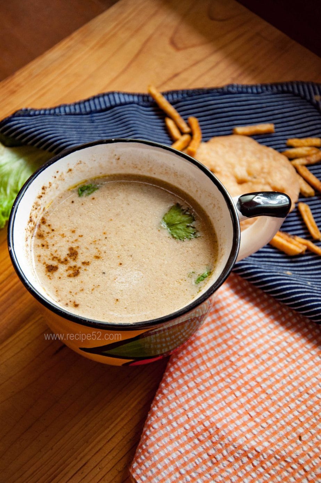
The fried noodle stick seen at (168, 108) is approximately 0.6 centimeters in width.
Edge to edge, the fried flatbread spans 6.5 centimeters.
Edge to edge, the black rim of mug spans 10.1 centimeters.
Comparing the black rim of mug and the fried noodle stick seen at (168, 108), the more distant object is the fried noodle stick.
